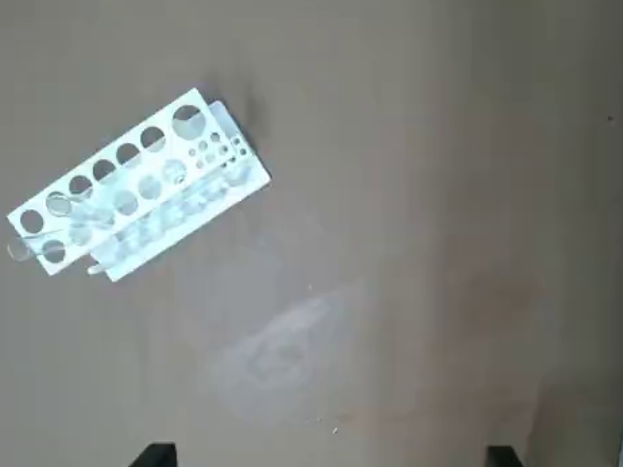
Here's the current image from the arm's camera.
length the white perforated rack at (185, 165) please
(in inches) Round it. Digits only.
9
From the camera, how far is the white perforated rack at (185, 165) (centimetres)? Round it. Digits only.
48
